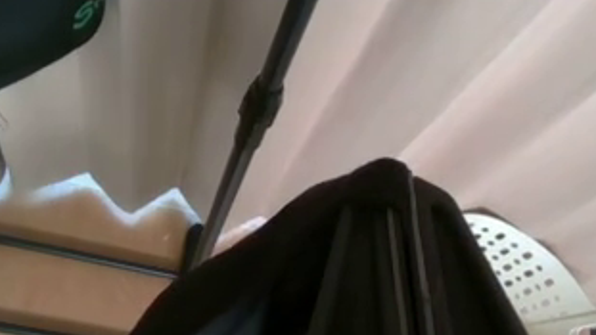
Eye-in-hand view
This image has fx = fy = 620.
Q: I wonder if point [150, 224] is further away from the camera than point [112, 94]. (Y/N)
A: Y.
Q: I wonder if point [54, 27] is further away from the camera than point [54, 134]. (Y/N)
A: N.
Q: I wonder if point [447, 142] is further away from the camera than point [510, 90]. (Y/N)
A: Y.
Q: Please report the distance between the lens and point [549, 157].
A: 925 millimeters.
